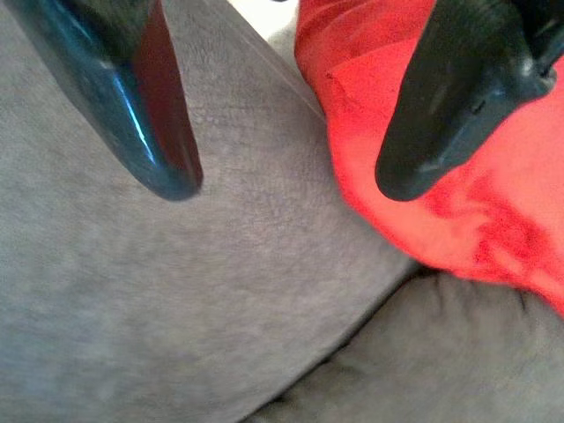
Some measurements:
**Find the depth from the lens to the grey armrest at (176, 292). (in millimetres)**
~260 mm

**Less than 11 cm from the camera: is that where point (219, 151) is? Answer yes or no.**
No

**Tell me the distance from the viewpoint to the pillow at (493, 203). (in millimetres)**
~190 mm

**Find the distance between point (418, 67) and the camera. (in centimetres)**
~7.3 cm

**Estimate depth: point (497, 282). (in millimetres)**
~266 mm

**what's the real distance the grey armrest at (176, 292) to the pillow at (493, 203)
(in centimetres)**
~21.7 cm

